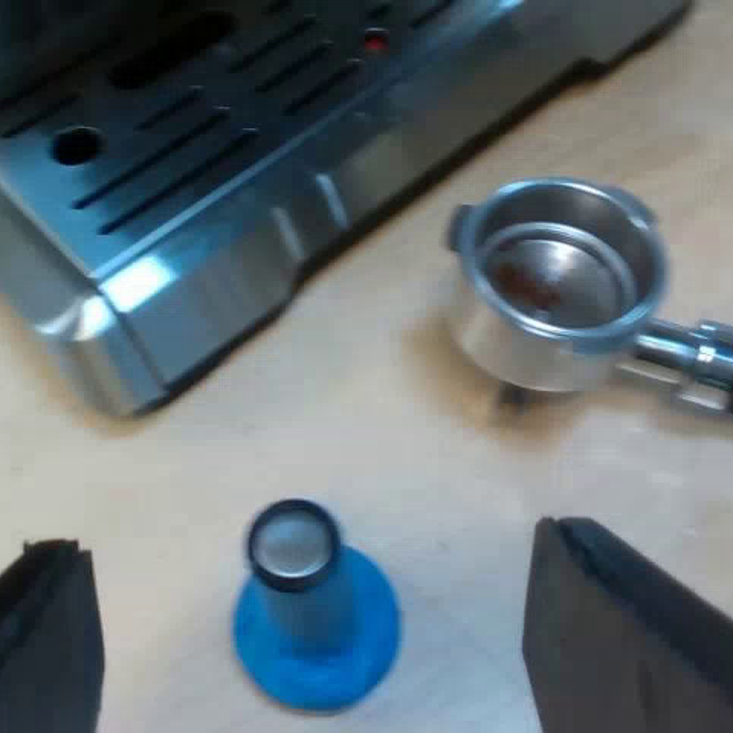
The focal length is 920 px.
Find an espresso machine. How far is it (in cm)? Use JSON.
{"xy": [203, 168], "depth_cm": 31.3}
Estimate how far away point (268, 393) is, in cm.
33.0
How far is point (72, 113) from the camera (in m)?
0.334
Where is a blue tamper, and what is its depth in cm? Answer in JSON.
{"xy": [315, 611], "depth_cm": 22.9}
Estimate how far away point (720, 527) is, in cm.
28.7
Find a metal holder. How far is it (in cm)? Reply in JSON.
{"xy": [556, 283], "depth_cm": 28.7}
